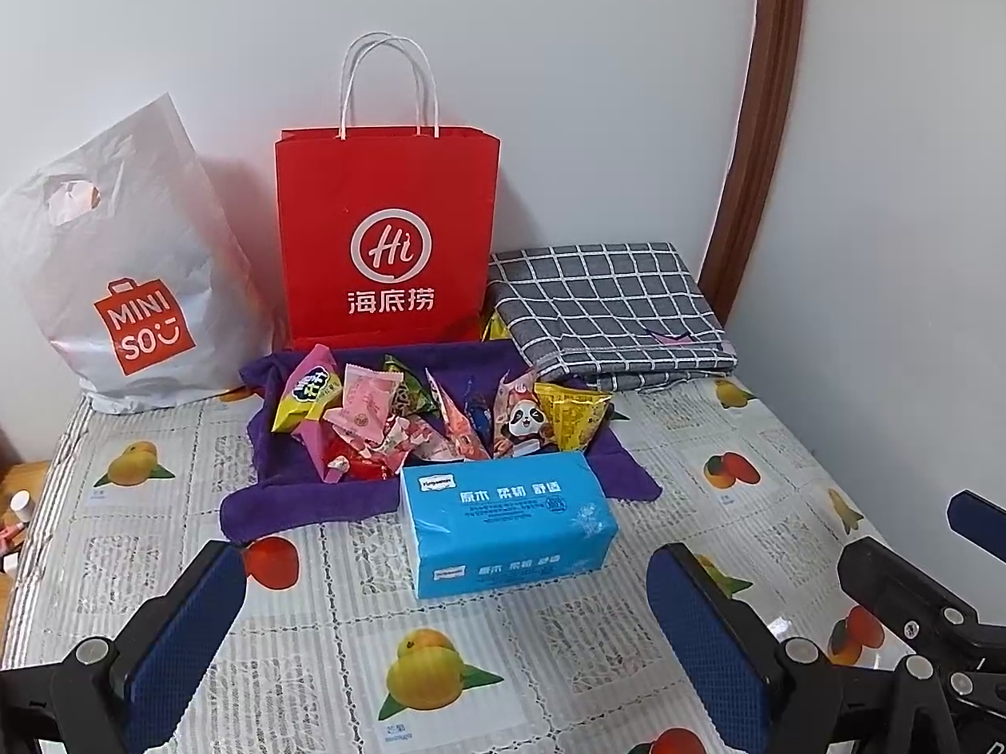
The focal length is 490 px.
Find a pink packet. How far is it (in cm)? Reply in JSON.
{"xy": [367, 390], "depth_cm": 42.7}
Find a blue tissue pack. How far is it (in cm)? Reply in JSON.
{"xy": [505, 521], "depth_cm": 34.3}
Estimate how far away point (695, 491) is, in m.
0.454
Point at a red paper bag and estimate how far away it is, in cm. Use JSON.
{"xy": [385, 214], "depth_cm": 46.8}
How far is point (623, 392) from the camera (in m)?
0.582
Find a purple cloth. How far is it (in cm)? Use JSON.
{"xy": [288, 495], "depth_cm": 37.8}
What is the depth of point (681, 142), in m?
0.606
